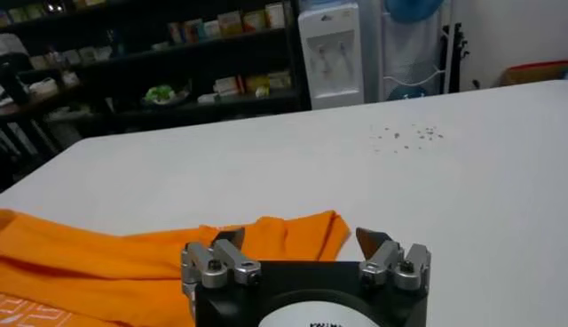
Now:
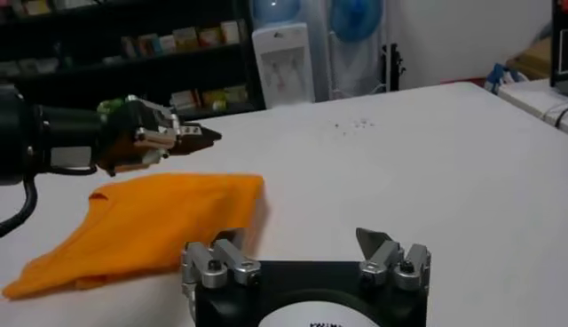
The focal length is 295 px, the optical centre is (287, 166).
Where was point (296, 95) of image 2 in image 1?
[343, 83]
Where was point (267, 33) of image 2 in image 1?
[314, 16]
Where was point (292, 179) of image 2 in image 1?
[341, 205]
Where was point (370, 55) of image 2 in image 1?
[427, 36]
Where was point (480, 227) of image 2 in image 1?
out of view
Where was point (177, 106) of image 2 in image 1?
[220, 92]
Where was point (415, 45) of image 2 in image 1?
[483, 24]
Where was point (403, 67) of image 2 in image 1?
[466, 50]
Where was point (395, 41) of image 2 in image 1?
[459, 20]
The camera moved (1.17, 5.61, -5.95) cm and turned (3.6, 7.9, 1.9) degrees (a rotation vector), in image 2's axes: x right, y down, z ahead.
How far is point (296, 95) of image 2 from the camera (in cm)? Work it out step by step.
Same point in image 1: (343, 83)
Lens distortion: small
With the camera's turn undone = (343, 83) rotated by (-3.6, -7.9, -1.9) degrees = (299, 103)
Parallax in y = 103 - 95 = 8 px, too small to triangulate
Estimated depth: about 171.5 cm
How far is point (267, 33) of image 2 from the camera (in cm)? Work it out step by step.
Same point in image 1: (314, 16)
Lens distortion: small
With the camera's turn undone = (314, 16) rotated by (-3.6, -7.9, -1.9) degrees = (269, 39)
Parallax in y = 39 - 33 = 6 px, too small to triangulate
Estimated depth: about 153.1 cm
